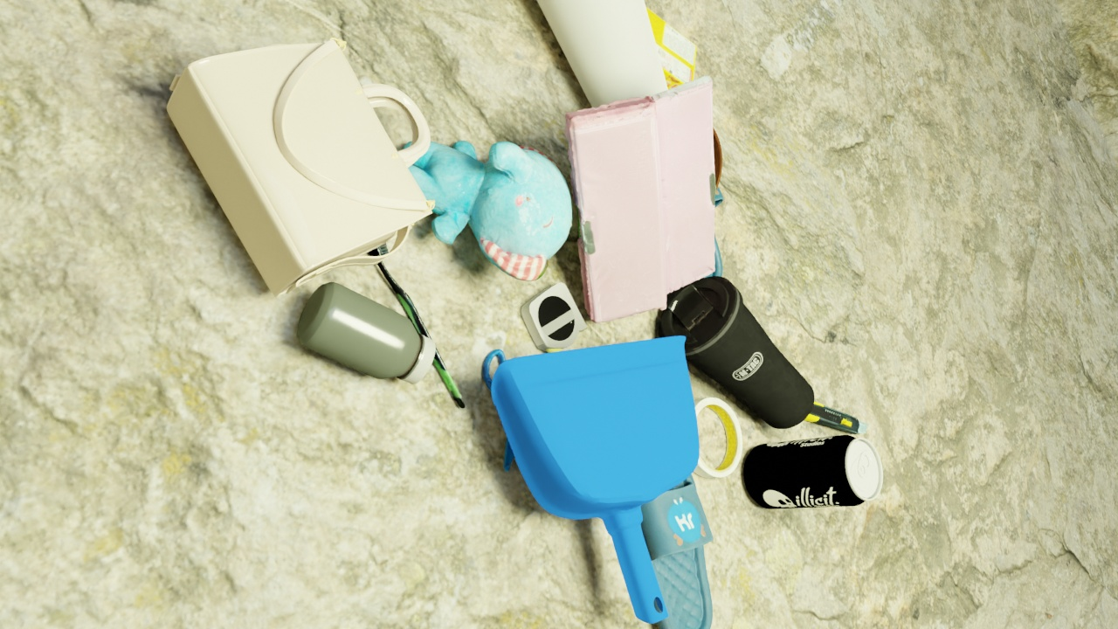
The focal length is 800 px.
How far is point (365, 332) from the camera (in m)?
0.652
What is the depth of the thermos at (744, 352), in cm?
96.0
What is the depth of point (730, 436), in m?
0.941
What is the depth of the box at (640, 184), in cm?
83.2
